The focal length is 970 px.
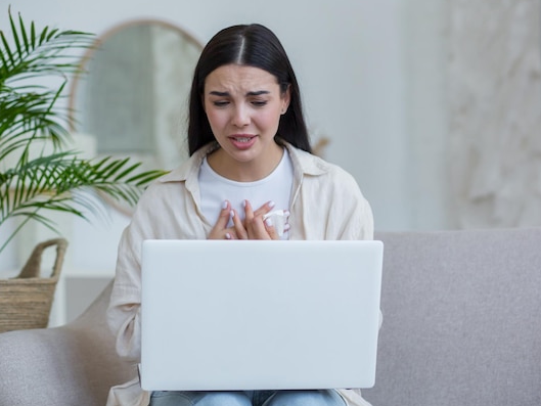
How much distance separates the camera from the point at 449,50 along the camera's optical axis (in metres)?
4.22

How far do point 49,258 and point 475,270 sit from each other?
6.50 feet

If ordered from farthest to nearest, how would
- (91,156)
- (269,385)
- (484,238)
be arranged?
(91,156), (484,238), (269,385)

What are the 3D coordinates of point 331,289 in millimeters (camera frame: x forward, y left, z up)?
(1530, -96, -137)

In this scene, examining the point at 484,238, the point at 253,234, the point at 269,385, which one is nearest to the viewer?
the point at 269,385

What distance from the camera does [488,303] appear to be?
2.19 meters

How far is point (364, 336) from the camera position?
5.10ft

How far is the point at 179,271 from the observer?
1.51 metres

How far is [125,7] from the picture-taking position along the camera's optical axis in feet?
13.6

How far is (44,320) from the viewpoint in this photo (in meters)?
2.51

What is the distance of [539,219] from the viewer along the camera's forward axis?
11.8ft

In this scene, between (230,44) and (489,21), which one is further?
(489,21)

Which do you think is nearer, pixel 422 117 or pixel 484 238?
pixel 484 238

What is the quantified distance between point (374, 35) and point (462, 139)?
619 mm

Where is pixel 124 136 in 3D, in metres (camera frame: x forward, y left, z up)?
(4.17, 0.63, 0.28)

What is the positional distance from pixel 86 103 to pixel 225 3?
736 millimetres

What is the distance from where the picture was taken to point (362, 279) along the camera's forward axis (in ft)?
5.03

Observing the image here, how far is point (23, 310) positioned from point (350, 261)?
1.19 meters

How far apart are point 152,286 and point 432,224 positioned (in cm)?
293

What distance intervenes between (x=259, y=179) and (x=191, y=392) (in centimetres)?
50

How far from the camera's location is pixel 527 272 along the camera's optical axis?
2.20m

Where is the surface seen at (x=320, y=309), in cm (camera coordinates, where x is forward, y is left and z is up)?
(153, -8, -17)

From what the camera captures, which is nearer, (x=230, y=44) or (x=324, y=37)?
(x=230, y=44)
